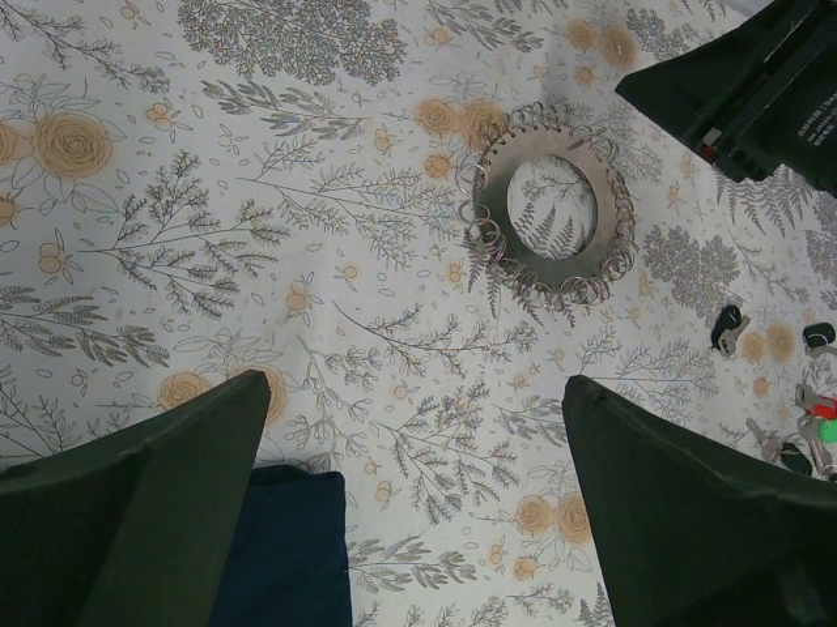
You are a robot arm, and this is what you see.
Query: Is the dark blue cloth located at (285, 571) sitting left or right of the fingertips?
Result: Left.
